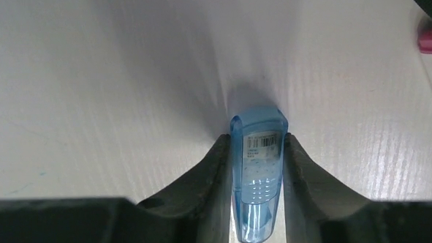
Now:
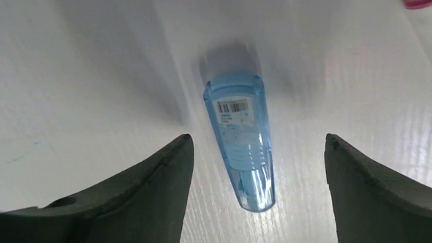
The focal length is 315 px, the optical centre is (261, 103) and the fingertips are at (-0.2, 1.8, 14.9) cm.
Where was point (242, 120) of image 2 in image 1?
[267, 154]
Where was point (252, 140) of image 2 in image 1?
[271, 173]
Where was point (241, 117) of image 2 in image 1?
[267, 151]
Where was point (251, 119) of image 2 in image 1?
[275, 153]
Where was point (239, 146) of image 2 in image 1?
[256, 180]
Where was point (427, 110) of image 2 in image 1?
[427, 142]
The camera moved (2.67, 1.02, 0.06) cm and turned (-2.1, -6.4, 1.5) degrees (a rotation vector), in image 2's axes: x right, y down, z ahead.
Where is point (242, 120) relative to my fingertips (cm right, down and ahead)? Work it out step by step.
In image 1: (267, 154)
Lens distortion: small
With the camera's turn undone = (267, 154) rotated by (2.1, 6.4, -1.5) degrees = (303, 142)
Parallax in x = 303 - 242 = 61 px
Pixels from centre = 303 - 261 = 42 px
Depth = (focal length * move right - pixels from centre * move ahead) / parallax = (315 * 2.67 - 42 * 0.06) / 61 = (841.05 - 2.52) / 61 = 838.53 / 61 = 13.7 cm
Right of the camera = (x - centre x) * depth / focal length = (242 - 261) * 13.7 / 315 = -0.8 cm
Down from the camera = (y - centre y) * depth / focal length = (120 - 103) * 13.7 / 315 = 0.7 cm
From the fingertips = (right, down, depth) - fingertips = (-0.8, 0.7, 13.7) - (-0.2, 1.8, 14.9) = (-0.6, -1.1, -1.2) cm
Would the fingertips close on that exact spot? maybe
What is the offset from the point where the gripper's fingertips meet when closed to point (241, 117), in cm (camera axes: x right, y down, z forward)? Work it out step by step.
In image 1: (267, 151)
Lens distortion: small
With the camera's turn undone = (267, 151) rotated by (2.1, 6.4, -1.5) degrees = (303, 139)
Parallax in x = 303 - 241 = 62 px
Pixels from centre = 303 - 261 = 42 px
Depth = (focal length * move right - pixels from centre * move ahead) / parallax = (315 * 2.67 - 42 * 0.06) / 62 = (841.05 - 2.52) / 62 = 838.53 / 62 = 13.5 cm
Right of the camera = (x - centre x) * depth / focal length = (241 - 261) * 13.5 / 315 = -0.9 cm
Down from the camera = (y - centre y) * depth / focal length = (117 - 103) * 13.5 / 315 = 0.6 cm
From the fingertips = (right, down, depth) - fingertips = (-0.9, 0.6, 13.5) - (-0.2, 1.8, 14.9) = (-0.7, -1.2, -1.4) cm
Would the fingertips close on that exact spot? no
